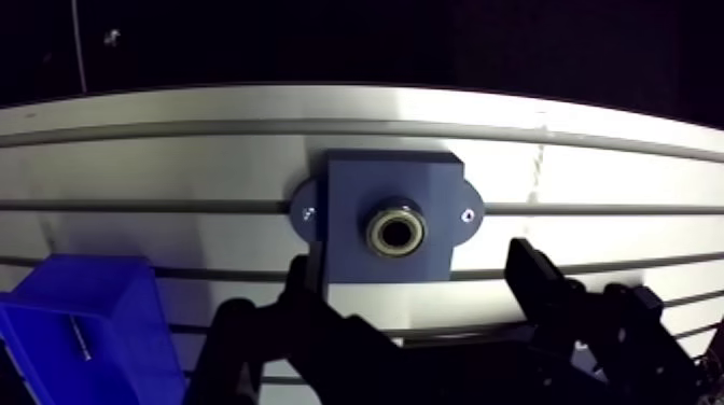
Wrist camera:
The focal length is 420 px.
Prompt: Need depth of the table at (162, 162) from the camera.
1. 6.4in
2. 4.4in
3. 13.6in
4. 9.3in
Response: 4. 9.3in

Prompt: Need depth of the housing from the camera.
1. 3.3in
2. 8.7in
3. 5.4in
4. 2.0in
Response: 2. 8.7in

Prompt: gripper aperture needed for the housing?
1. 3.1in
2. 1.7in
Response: 1. 3.1in

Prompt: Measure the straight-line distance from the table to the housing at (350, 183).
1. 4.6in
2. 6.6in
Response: 1. 4.6in

